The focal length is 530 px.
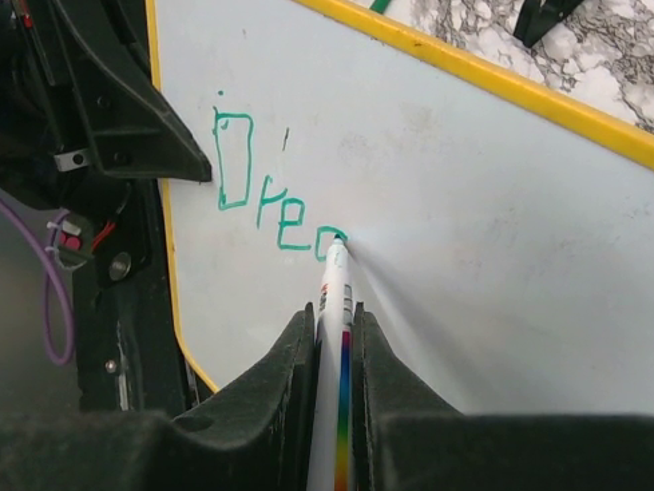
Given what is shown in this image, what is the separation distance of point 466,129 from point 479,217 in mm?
26

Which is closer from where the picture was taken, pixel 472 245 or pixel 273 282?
pixel 472 245

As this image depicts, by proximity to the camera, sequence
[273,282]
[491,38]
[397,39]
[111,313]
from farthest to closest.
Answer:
[111,313] → [491,38] → [273,282] → [397,39]

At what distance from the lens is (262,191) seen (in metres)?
0.232

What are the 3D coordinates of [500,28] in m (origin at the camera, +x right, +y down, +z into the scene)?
(0.141, -0.175, 0.417)

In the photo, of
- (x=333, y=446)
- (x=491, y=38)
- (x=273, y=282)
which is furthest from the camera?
(x=491, y=38)

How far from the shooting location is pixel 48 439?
3.5cm

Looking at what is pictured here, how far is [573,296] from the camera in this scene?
136 millimetres

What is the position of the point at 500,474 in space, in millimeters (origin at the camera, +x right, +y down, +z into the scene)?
(11, 15, 33)

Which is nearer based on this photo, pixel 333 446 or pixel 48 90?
pixel 333 446

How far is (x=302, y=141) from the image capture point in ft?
0.653

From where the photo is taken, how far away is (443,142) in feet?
0.495

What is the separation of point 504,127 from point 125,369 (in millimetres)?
454

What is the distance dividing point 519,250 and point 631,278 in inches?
1.19

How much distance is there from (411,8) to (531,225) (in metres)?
0.396

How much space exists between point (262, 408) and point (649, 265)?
0.311 feet

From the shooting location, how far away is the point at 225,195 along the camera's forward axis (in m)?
0.259

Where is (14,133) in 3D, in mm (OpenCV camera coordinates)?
(-223, -80, 387)

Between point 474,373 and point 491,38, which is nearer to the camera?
point 474,373

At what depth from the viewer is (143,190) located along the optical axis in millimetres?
572

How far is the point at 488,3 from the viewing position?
0.432 meters

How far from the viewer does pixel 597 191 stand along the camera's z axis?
12.1 centimetres

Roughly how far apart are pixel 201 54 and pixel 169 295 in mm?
320
